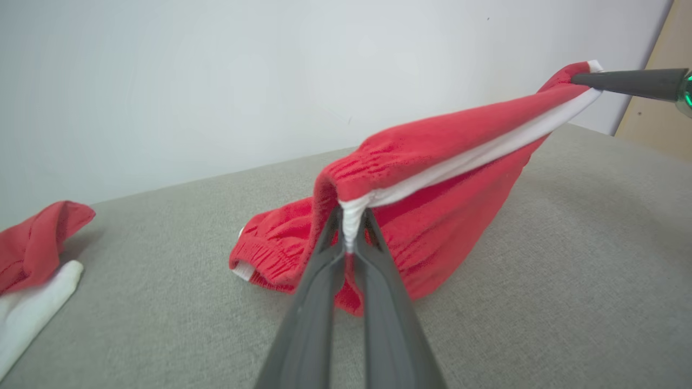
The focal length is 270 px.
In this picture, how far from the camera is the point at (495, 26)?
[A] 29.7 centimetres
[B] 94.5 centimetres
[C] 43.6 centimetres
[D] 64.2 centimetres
[D]
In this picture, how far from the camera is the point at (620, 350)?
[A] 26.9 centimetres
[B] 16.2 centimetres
[B]
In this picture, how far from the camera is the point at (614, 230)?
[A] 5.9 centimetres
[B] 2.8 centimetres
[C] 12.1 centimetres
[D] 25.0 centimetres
[D]
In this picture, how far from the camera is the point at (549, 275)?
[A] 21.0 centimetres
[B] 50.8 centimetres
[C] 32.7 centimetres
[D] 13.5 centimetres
[A]
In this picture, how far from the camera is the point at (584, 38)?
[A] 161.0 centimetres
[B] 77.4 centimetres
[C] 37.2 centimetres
[B]
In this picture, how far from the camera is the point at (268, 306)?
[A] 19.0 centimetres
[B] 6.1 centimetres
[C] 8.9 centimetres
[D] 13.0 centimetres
[A]
